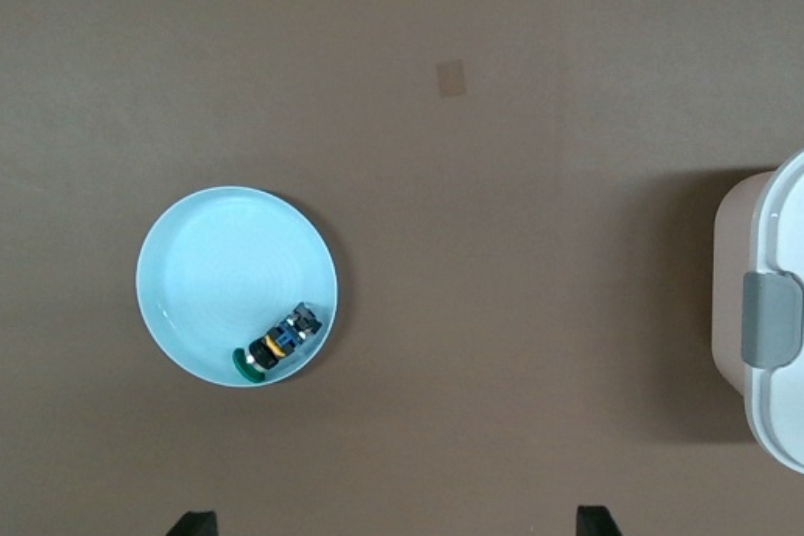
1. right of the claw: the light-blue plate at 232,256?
No
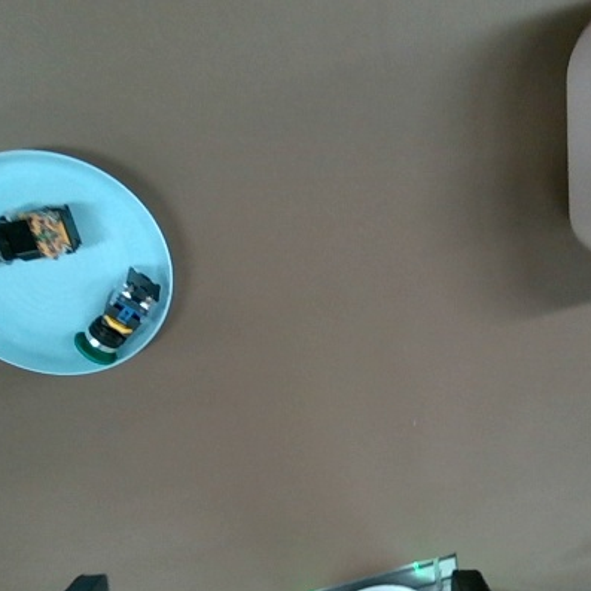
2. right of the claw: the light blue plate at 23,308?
No
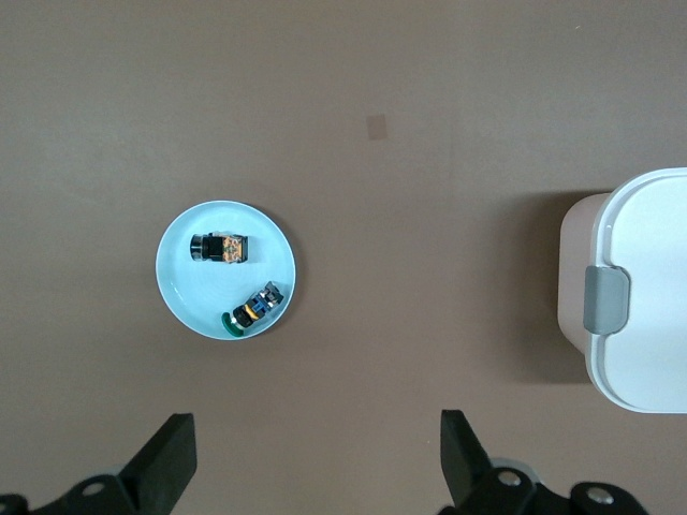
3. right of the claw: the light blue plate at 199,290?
No
